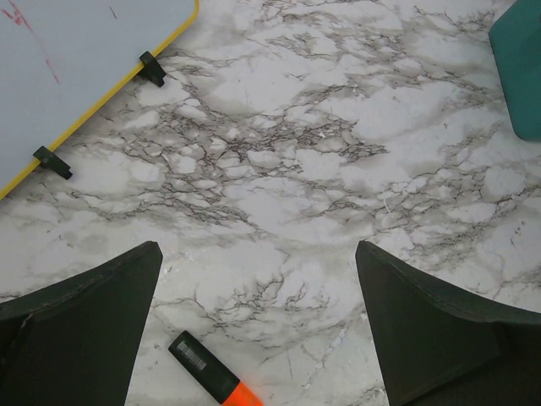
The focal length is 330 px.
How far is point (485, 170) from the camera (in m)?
0.45
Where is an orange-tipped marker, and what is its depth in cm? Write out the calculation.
Pixel: (218, 381)
Edges: (204, 387), (225, 366)
Size in pixels = √((225 - 204)² + (387 - 366)²) = 30 px
Physical size ≈ 2.7 cm
Depth = focal length × physical size / size in pixels = 330 × 2.7 / 30 = 29.7 cm
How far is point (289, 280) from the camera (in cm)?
36.5
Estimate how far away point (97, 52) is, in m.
0.34
